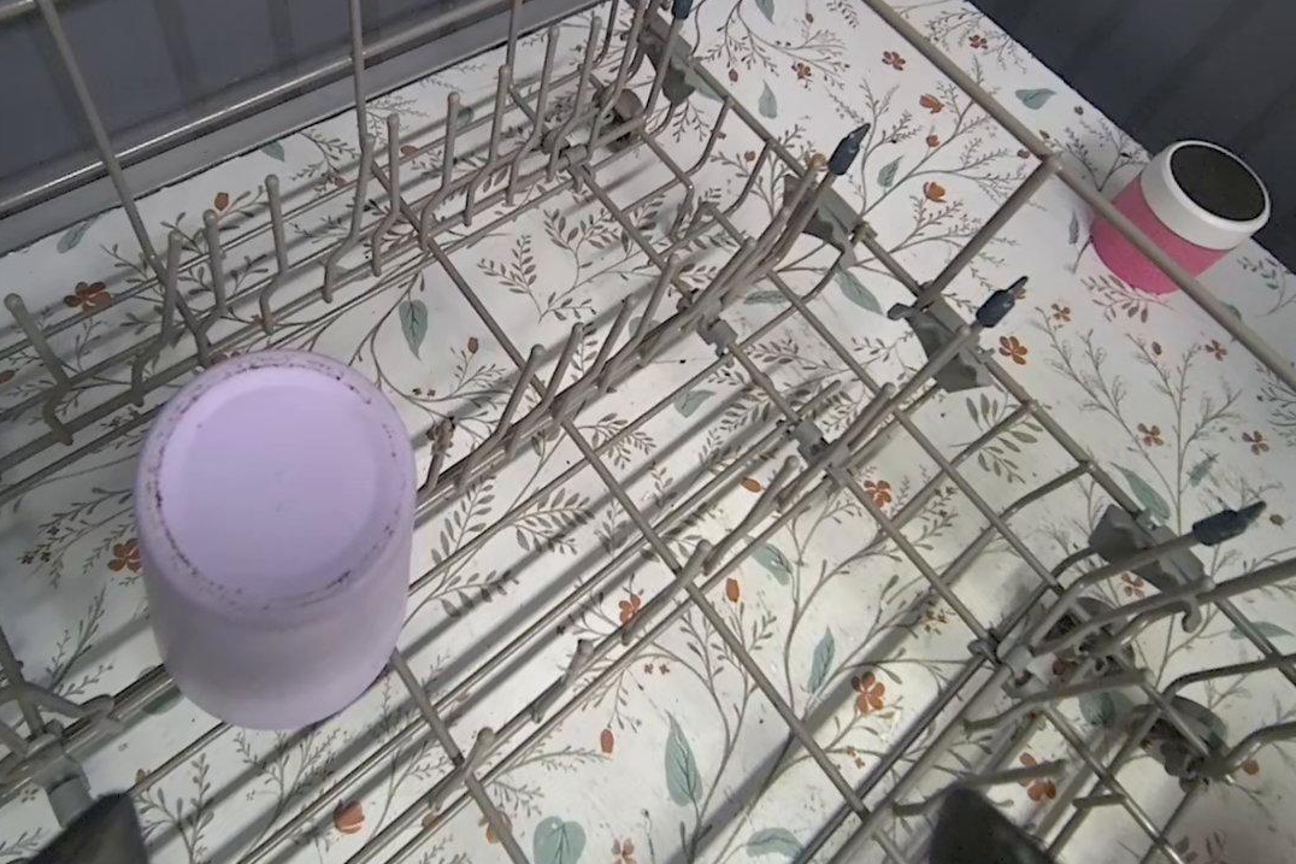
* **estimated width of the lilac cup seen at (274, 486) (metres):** 0.06
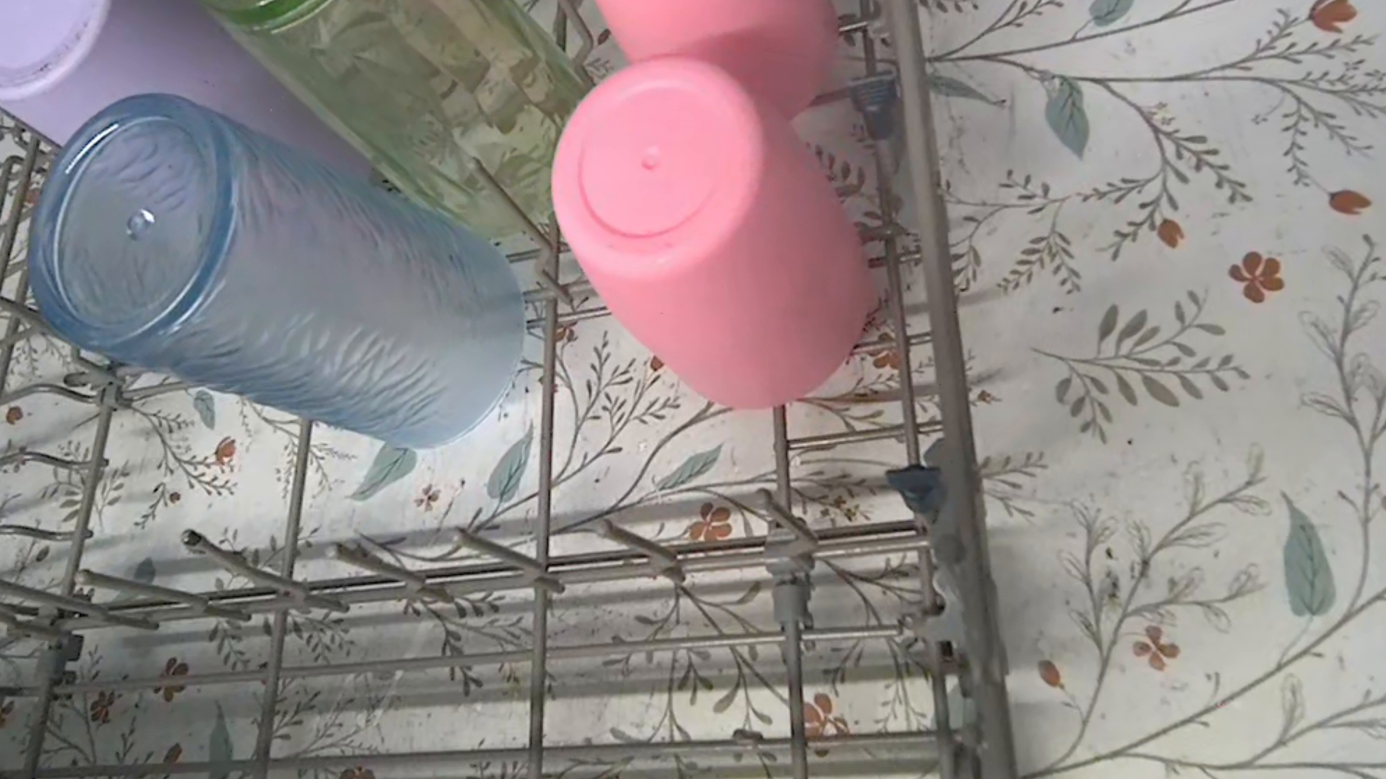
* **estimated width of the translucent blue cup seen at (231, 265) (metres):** 0.06
